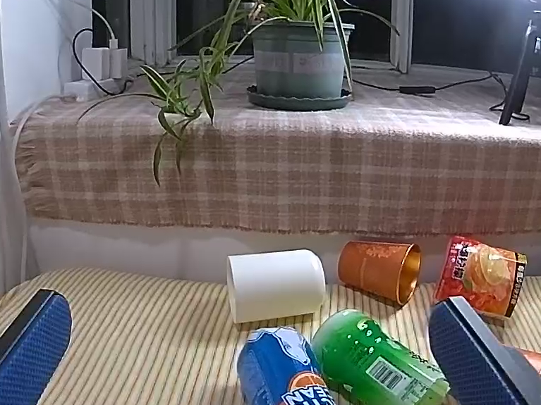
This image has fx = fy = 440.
Side to side, the width of the orange patterned cup seen at (379, 272) is about 66 mm.
The distance separating the green cup seen at (379, 377) and the potted plant seen at (298, 60) is roughly 392 mm.
Comparing how far the orange patterned cup seen at (379, 272) and the potted plant are from the camera, the farther is the potted plant.
Measured point to point, the orange patterned cup seen at (379, 272) and the red-orange printed cup seen at (481, 275) are 115 mm apart.
Between the white cup seen at (276, 286) and the green cup seen at (379, 377), the one closer to the camera is the green cup.
